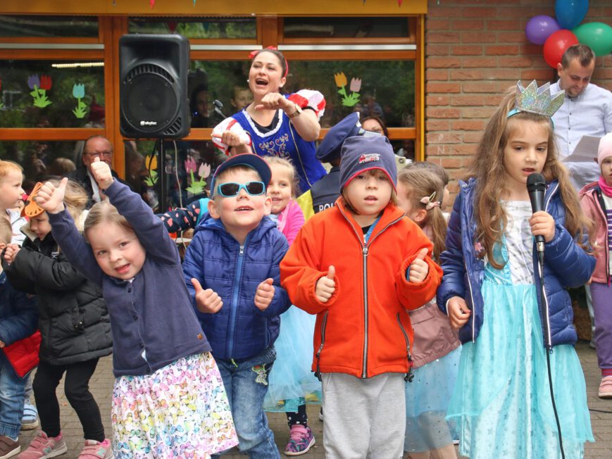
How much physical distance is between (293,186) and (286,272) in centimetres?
132

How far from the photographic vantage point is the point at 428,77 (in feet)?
28.3

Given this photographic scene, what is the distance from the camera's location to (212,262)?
4.08 meters

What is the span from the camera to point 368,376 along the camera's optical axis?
3.64 meters

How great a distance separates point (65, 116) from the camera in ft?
29.0

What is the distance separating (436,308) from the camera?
436cm

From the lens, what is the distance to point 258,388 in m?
4.15

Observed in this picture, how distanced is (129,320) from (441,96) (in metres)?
5.57

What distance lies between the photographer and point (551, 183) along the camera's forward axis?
3732mm

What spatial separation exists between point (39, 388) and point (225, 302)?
1465mm

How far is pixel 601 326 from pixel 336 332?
11.1ft

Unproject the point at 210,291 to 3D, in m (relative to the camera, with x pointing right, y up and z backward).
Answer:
(-0.42, -0.27, -3.82)

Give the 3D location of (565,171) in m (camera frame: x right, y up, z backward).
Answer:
(1.11, 0.25, -3.76)

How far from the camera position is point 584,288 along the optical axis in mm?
7825

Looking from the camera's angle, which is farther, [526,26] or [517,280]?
[526,26]

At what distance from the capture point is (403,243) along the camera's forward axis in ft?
12.4

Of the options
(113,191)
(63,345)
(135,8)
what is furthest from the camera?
(135,8)

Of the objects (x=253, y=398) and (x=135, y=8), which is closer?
(x=253, y=398)

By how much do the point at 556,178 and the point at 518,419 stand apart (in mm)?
1039

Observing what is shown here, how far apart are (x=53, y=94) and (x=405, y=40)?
357 cm

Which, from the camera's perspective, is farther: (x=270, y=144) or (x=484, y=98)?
(x=484, y=98)

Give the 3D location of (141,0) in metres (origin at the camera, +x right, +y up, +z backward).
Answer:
(-1.58, 2.21, -8.46)

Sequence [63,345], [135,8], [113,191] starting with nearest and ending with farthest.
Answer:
[113,191] < [63,345] < [135,8]
